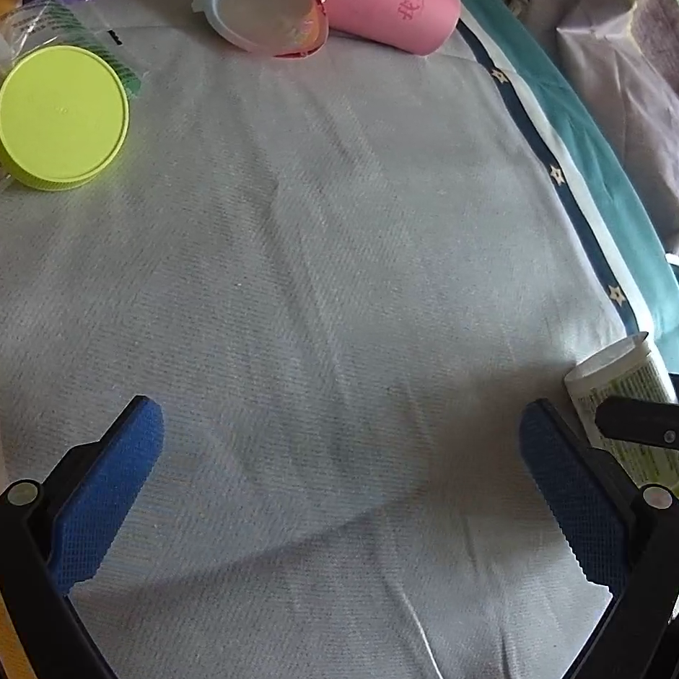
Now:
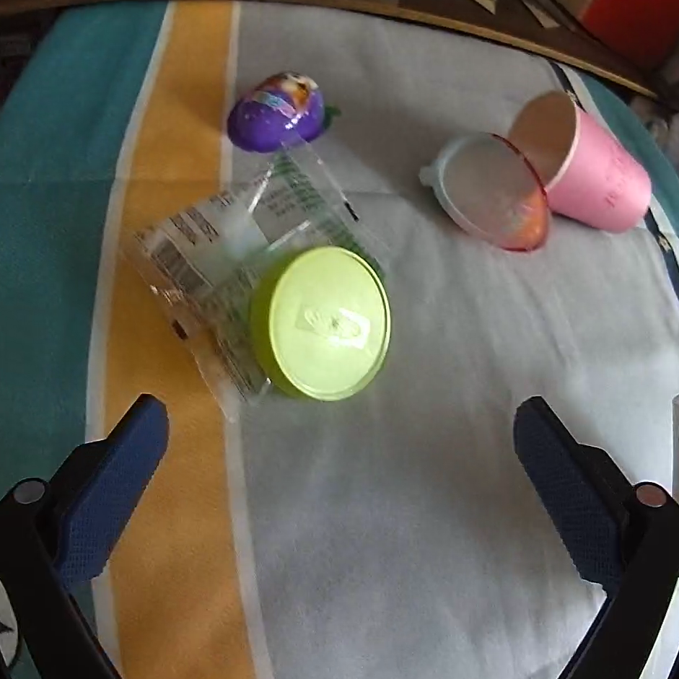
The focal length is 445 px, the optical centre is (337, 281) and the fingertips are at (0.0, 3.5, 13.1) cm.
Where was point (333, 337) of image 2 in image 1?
[63, 123]
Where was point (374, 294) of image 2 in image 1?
[111, 87]
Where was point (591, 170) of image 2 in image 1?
out of view
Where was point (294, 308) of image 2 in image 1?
[22, 99]
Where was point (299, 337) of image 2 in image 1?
[27, 125]
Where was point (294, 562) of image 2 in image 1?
[29, 357]
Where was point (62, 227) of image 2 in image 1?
out of view
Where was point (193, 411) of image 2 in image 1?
out of view
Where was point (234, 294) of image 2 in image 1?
out of view
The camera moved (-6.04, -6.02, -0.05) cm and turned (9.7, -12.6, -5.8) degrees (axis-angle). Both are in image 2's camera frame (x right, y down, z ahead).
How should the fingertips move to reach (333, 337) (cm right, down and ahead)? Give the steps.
Match in image 1: (63, 123)
Lens distortion: too large to triangulate
Depth by eye ≈ 15.5 cm
Right of the camera = (x - centre x) · depth / focal length = (333 - 337) · 15.5 / 445 = -0.1 cm
Down from the camera = (y - centre y) · depth / focal length = (337 - 281) · 15.5 / 445 = 2.0 cm
From the fingertips = (right, down, depth) - fingertips = (-0.1, 2.0, 15.5) - (0.0, 3.5, 13.1) = (-0.1, -1.5, 2.4) cm
Would the fingertips close on that exact spot? no
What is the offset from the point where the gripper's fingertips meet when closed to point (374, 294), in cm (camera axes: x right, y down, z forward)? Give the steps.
Match in image 1: (111, 87)
Lens distortion: too large to triangulate
Depth by eye ≈ 16.9 cm
Right of the camera = (x - centre x) · depth / focal length = (374 - 337) · 16.9 / 445 = 1.4 cm
Down from the camera = (y - centre y) · depth / focal length = (294 - 281) · 16.9 / 445 = 0.5 cm
From the fingertips = (right, down, depth) - fingertips = (1.4, 0.5, 16.9) - (0.0, 3.5, 13.1) = (1.4, -3.0, 3.8) cm
Would the fingertips close on that exact spot? no
